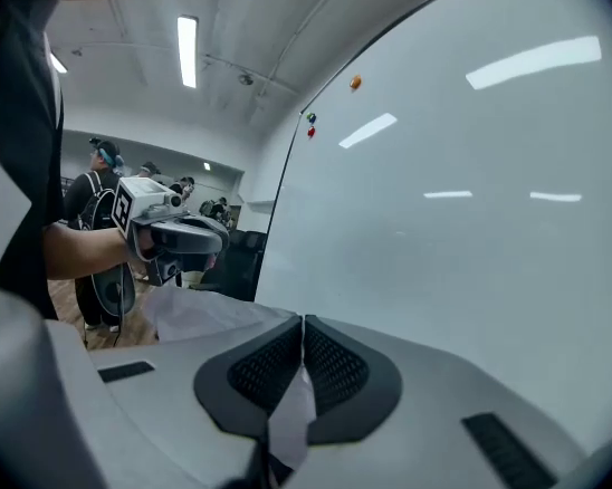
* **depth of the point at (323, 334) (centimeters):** 8.7
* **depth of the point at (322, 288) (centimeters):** 25.3
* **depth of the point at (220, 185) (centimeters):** 389.1
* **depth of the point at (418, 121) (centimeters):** 13.7
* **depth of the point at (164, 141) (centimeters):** 252.8
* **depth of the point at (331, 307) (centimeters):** 22.6
